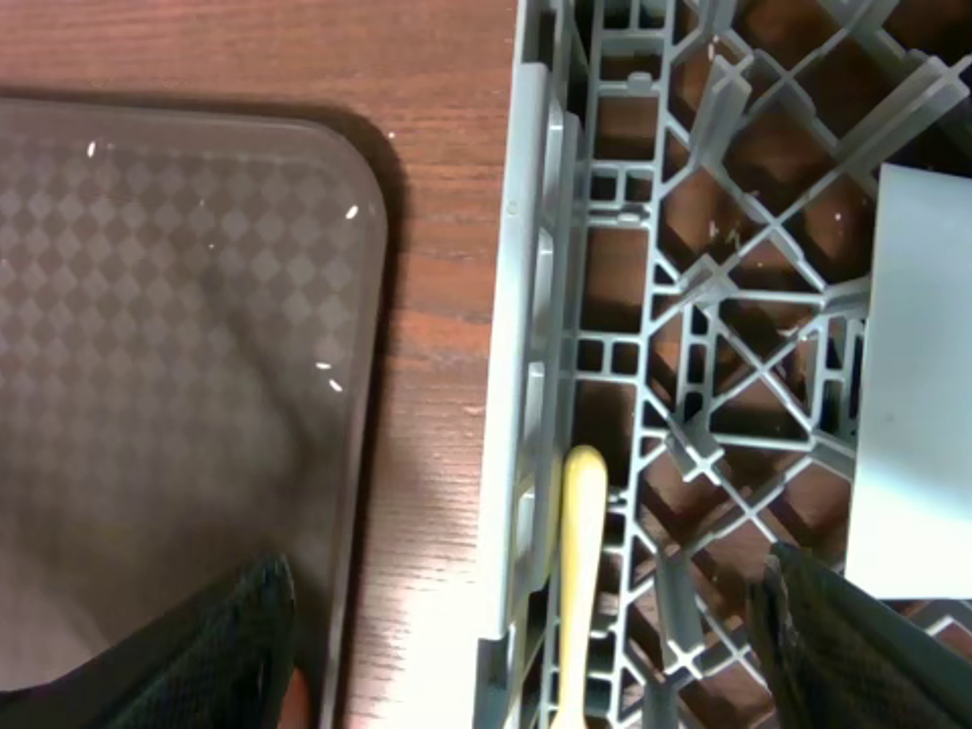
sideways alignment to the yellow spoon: 2.6 cm to the right
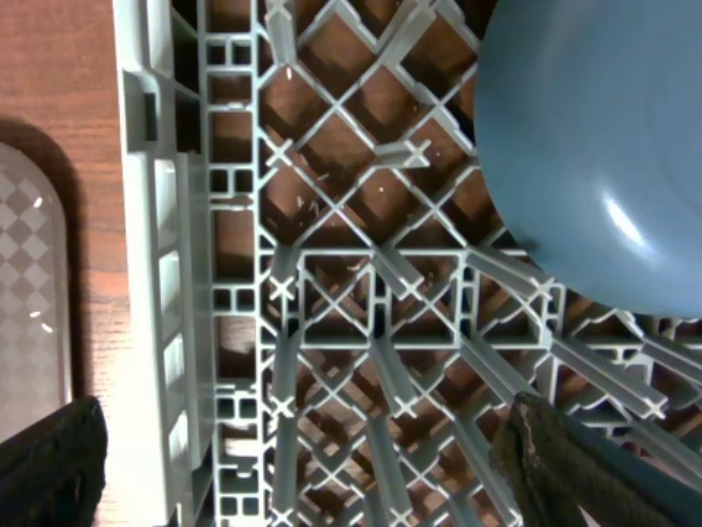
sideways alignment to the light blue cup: 11.2 cm to the right
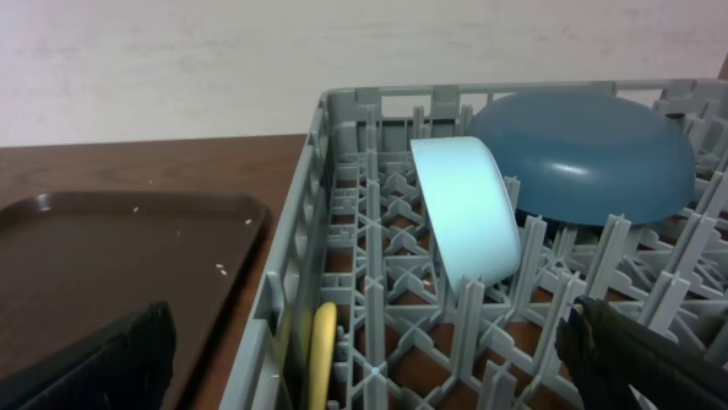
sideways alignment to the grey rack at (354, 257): 0.8 cm to the left
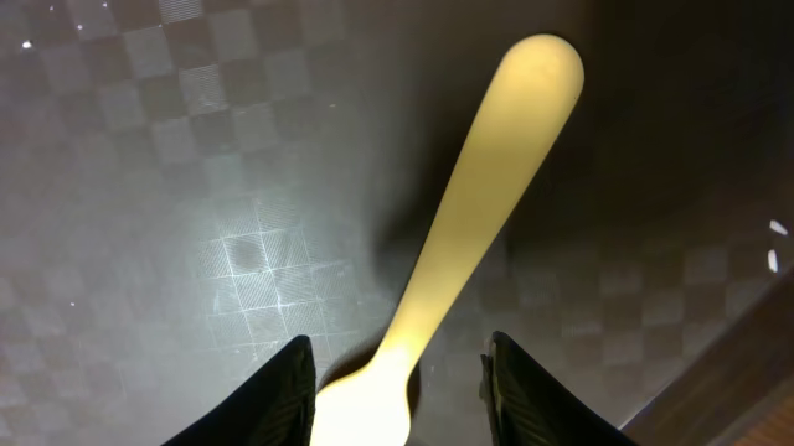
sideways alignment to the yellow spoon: 1.0 cm to the left
